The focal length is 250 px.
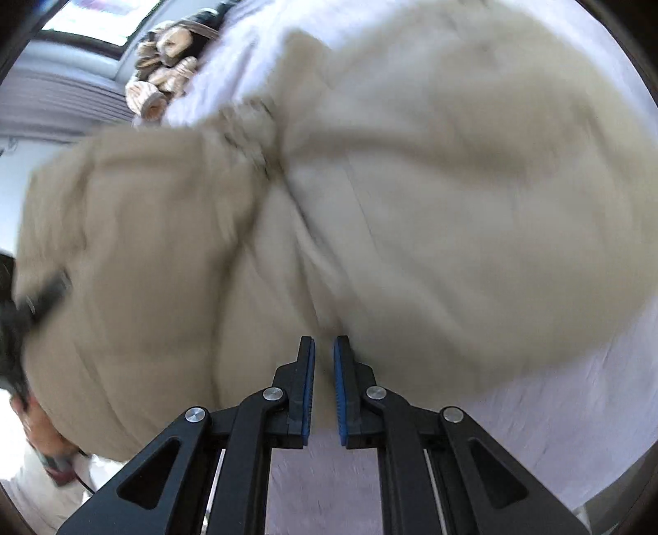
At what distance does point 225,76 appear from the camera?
1.103 feet

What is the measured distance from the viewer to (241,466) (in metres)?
0.045

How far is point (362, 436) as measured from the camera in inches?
2.50

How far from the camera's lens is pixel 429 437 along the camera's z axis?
2.39 inches

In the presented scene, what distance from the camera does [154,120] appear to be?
0.573m

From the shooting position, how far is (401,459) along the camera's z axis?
1.90 inches

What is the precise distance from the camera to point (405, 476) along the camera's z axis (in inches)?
1.68
